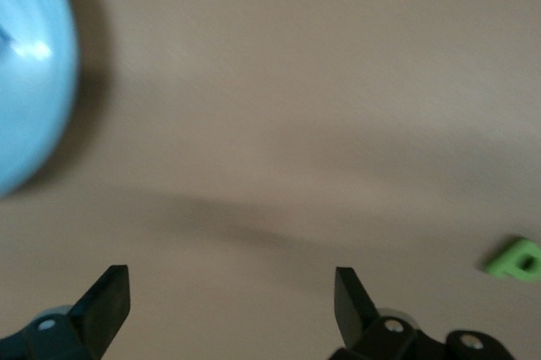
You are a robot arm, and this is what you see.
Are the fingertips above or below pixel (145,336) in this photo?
The fingertips appear above pixel (145,336) in the photo.
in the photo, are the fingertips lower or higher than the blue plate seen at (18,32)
In the photo, the fingertips appear lower than the blue plate seen at (18,32).
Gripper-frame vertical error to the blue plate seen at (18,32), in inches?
Shift 5 inches up.
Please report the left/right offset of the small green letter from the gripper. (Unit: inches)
7 inches to the right.
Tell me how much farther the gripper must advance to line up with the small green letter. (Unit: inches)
2 inches in the pointing direction.
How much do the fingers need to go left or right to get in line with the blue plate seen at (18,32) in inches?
For the blue plate: 5 inches to the left.
